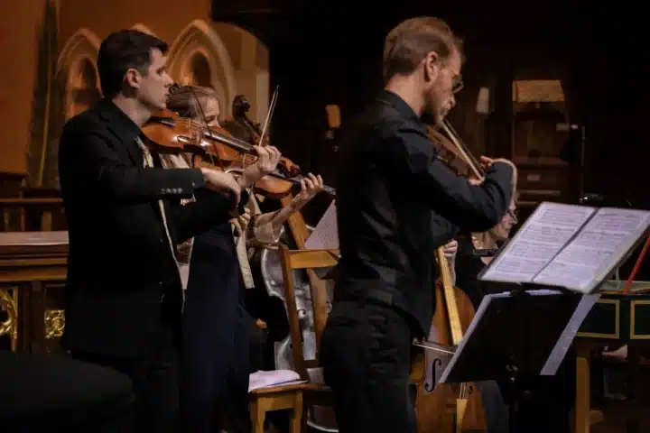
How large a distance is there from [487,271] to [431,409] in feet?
4.88

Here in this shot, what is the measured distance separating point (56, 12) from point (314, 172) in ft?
20.7

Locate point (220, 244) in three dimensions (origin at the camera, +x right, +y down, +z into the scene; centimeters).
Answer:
(-36, 10, 658)

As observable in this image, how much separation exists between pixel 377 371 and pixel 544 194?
25.1ft

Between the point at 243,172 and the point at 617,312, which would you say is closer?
the point at 243,172

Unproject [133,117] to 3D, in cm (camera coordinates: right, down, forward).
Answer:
(-49, -25, 485)

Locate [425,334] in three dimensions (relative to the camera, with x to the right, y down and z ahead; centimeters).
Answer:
(21, 25, 404)

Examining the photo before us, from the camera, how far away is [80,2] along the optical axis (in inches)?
645

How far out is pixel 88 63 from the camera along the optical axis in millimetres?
16796

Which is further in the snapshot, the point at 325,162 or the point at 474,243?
the point at 325,162

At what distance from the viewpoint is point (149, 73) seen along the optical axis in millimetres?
4847

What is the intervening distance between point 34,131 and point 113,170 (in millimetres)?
12639

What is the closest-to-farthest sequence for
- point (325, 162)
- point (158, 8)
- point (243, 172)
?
point (243, 172)
point (325, 162)
point (158, 8)

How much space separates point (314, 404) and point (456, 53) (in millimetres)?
2628

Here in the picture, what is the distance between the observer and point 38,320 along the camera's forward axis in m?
6.63

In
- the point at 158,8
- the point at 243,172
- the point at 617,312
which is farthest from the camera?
the point at 158,8

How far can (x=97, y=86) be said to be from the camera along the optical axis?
54.8 feet

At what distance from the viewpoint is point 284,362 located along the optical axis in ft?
25.3

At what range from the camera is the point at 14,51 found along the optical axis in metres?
16.7

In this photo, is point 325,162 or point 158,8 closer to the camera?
point 325,162

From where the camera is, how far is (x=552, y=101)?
11316mm

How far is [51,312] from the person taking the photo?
683 cm

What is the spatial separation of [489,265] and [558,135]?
6.89 metres
